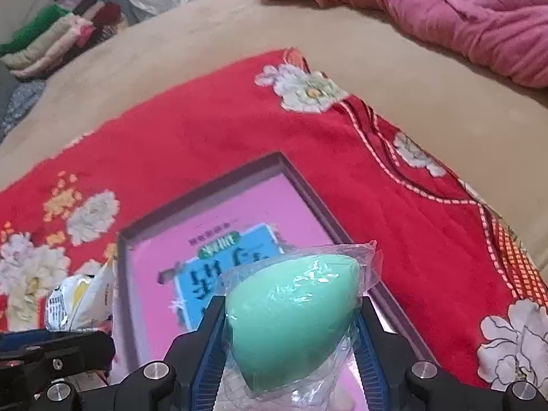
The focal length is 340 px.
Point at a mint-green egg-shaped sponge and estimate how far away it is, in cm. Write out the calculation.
Location: (289, 313)
Edges: (232, 340), (357, 298)
Apparent span = sqrt((357 - 232)^2 + (340 - 298)^2) = 132 px
True span ≈ 4.1 cm
Depth = focal length * true span / apparent span = 340 * 4.1 / 132 = 10.6 cm
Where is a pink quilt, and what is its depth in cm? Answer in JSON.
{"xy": [525, 12], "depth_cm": 37.9}
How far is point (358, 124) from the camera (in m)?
0.433
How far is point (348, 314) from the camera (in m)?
0.102
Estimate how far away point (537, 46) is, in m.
0.359
